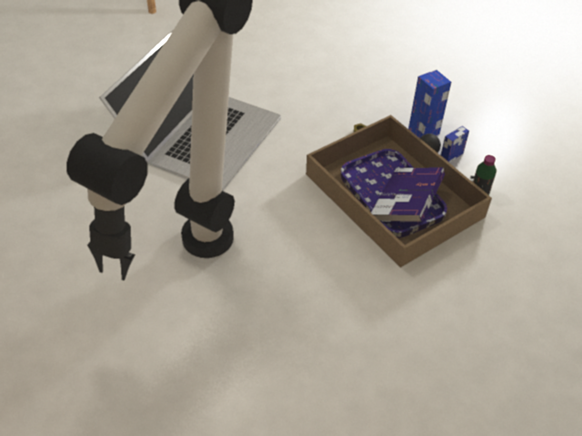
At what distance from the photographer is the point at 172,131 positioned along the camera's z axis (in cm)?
210.9

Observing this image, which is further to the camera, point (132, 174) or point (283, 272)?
point (283, 272)

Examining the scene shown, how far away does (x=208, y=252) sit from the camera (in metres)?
1.799

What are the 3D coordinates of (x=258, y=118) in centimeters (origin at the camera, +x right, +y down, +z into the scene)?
(-9.6, -29.6, 216.5)

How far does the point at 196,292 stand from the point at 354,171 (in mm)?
580

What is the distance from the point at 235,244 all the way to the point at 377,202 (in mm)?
389

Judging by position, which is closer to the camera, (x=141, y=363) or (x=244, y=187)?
(x=141, y=363)

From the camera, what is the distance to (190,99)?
2.172 m

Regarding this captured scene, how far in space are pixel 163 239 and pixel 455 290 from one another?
0.741 m

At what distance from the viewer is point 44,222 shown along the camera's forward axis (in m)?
1.888

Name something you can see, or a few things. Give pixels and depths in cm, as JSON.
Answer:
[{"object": "bottle", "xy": [486, 173], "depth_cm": 191.0}]

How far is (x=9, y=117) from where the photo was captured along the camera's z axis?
2.162 metres

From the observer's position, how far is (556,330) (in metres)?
1.700

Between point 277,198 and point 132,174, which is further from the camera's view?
point 277,198

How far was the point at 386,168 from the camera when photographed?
2043mm

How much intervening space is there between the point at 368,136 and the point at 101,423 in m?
1.066

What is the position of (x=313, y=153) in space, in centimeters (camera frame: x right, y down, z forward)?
(6.0, -17.4, 197.5)

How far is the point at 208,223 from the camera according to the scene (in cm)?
171.7
